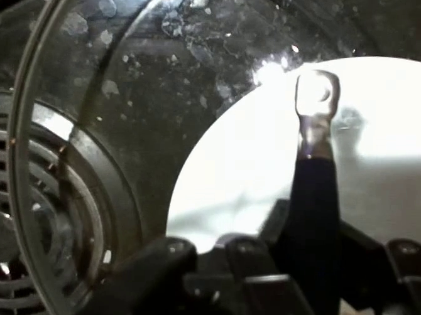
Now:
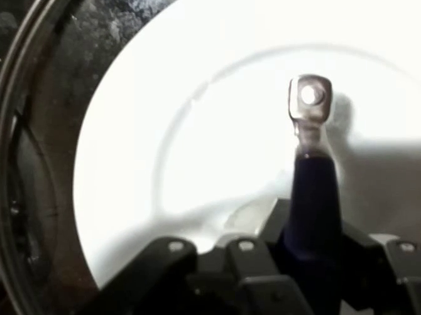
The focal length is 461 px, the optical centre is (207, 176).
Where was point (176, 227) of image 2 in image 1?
hidden
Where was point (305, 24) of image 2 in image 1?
[363, 103]
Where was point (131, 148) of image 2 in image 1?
[215, 196]
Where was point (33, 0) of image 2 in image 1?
[134, 72]
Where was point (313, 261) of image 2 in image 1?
on the gripper
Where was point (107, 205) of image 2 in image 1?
hidden
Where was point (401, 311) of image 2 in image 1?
on the gripper
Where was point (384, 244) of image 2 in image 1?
on the gripper
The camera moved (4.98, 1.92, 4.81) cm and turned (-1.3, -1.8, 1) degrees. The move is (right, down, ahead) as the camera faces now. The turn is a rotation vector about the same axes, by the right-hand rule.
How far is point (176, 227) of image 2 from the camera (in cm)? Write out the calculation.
In image 1: hidden, so can't triangulate
Estimated depth ~ 23.5 cm
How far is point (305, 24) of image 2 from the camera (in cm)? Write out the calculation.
In image 1: (363, 103)
Lens distortion: small
Corrected for the turn = (363, 103) rotated by (1.3, 1.8, -1) degrees = (379, 88)
Shift in x = 379 - 305 = 74 px
Pixels from centre = 379 - 207 = 172 px
Depth = (focal length * move right - pixels from centre * move ahead) / shift = (461 * 4.98 - 172 * 4.81) / 74 = (2295.78 - 827.32) / 74 = 1468.46 / 74 = 19.8 cm
